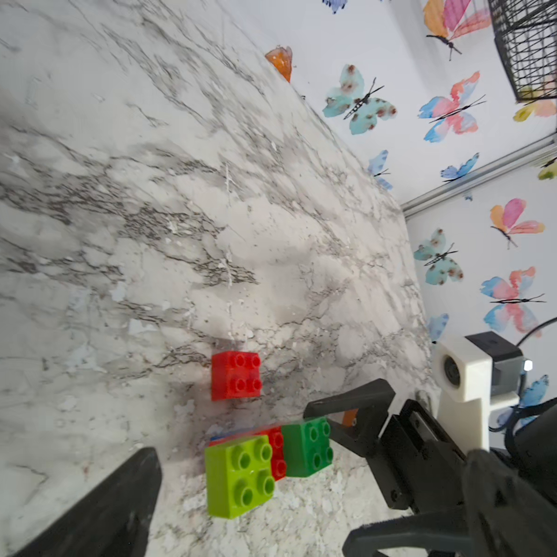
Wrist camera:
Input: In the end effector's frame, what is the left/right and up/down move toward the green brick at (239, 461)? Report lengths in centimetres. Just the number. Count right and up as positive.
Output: (-3.7, -6.4)
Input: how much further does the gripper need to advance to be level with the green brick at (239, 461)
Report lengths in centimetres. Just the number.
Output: 4.5
